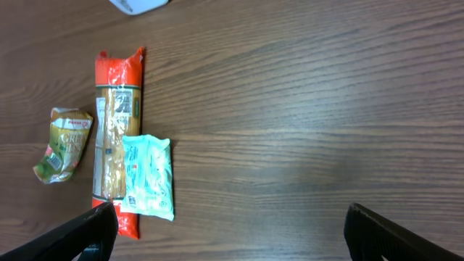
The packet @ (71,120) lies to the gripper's left.
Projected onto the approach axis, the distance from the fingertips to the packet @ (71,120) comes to 295 millimetres.
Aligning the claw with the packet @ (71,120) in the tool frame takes 273 millimetres left and 81 millimetres down.
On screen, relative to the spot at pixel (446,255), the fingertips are higher.
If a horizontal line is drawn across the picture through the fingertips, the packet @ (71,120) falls above it.
